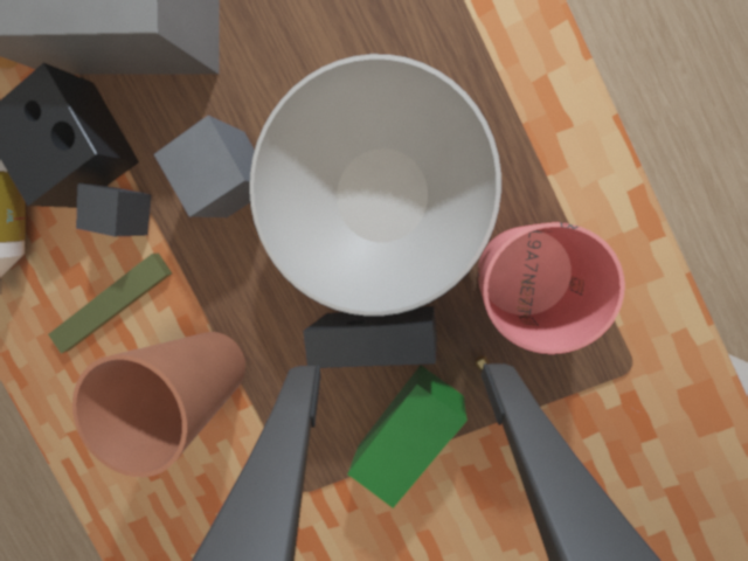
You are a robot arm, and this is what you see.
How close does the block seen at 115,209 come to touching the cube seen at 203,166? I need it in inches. 2.0 inches
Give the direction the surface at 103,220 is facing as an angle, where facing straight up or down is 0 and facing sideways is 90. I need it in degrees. 0°
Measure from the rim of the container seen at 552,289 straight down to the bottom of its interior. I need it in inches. 2.9 inches
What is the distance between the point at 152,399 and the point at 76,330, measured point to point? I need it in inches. 4.7 inches
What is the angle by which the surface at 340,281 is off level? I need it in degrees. 52°
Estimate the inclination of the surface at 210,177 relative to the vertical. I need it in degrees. 90°
